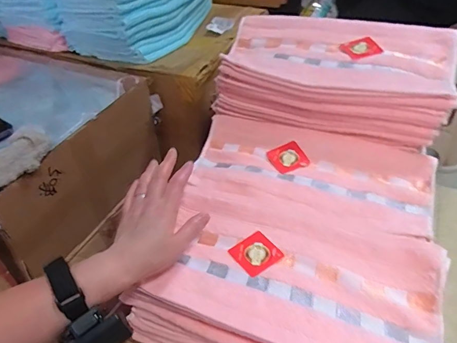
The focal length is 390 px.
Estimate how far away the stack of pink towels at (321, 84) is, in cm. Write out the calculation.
Edges: (215, 79), (456, 100)
Real span ≈ 40.2 cm
Apparent span = √((456 − 215)² + (100 − 79)²) = 242 px
Distance = focal length × real span ÷ apparent span = 390 × 40.2 ÷ 242 = 64.8 cm
